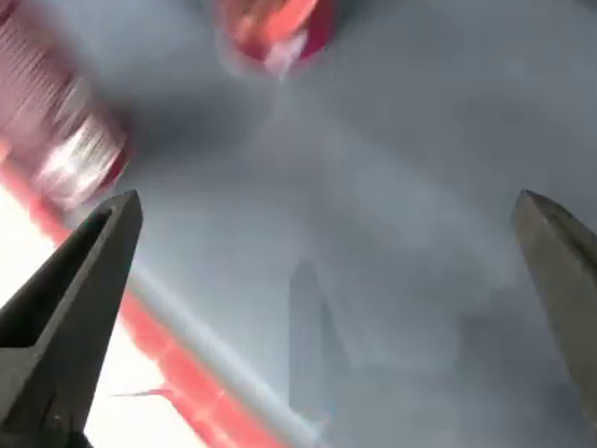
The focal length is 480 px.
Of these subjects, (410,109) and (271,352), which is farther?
(410,109)

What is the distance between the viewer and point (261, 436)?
19.6 centimetres

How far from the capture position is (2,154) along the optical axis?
18.1 cm

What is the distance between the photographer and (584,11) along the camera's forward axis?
28.4cm

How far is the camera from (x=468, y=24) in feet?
0.917

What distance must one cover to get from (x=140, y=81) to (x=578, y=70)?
0.792 feet

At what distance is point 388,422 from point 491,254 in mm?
89

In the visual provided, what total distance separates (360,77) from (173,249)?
0.447 ft

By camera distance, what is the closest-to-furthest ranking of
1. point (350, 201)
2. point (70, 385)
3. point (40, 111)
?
point (70, 385) < point (40, 111) < point (350, 201)

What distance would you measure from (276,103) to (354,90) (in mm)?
43

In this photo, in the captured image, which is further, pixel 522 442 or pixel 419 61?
pixel 419 61

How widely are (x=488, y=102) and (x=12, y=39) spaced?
219 millimetres

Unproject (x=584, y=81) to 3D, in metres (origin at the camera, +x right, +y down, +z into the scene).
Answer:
(0.154, -0.077, 0.264)

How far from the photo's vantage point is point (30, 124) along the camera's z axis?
17.4 cm

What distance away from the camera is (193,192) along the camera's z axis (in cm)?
23.9

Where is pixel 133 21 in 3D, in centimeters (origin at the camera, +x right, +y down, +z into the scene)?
(-10.0, -12.2, 28.8)

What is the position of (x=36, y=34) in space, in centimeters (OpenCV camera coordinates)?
(-8.8, -6.3, 15.9)

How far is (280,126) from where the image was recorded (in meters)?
0.254

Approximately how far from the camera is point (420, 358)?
0.207 metres

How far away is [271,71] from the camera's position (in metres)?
0.267

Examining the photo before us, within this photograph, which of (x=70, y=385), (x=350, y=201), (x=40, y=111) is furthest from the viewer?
(x=350, y=201)

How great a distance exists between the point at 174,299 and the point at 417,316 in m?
0.109

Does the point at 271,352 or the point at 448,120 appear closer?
the point at 271,352
